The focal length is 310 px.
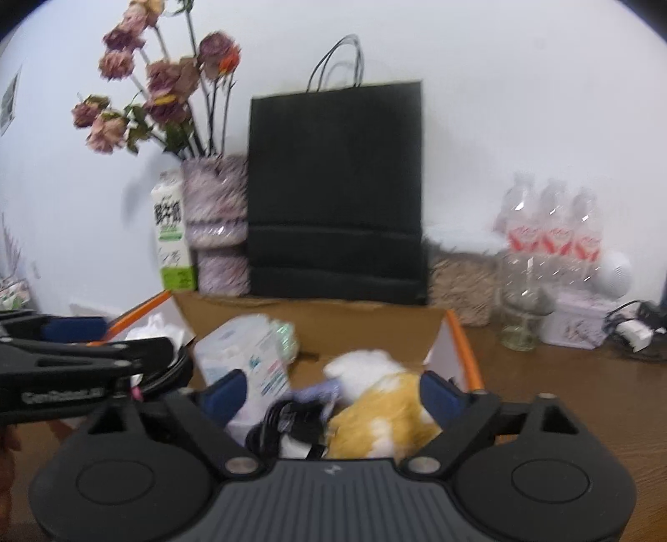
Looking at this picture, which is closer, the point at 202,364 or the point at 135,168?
the point at 202,364

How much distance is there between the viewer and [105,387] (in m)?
0.10

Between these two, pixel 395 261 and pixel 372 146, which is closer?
pixel 372 146

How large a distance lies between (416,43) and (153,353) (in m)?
0.54

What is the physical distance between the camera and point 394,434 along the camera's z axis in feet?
0.59

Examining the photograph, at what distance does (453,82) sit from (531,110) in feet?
0.45

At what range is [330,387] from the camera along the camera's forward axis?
0.804 ft

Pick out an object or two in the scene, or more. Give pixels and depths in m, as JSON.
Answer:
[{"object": "black paper bag", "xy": [335, 192], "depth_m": 0.394}, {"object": "wooden table", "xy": [562, 375], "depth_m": 0.289}]

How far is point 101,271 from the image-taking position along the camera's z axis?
769 millimetres

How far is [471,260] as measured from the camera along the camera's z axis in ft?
1.23

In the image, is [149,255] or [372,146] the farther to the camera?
[149,255]

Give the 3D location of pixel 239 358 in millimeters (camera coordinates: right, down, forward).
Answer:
(-65, 39, 204)

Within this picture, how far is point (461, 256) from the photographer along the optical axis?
37.6 cm

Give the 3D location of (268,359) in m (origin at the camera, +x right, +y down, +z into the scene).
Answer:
(-0.050, 0.044, 0.230)

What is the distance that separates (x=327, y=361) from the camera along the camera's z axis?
0.34 metres

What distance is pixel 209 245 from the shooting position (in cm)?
45.9

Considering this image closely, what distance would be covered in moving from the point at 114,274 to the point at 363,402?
34.54 inches

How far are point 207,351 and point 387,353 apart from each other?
191 mm
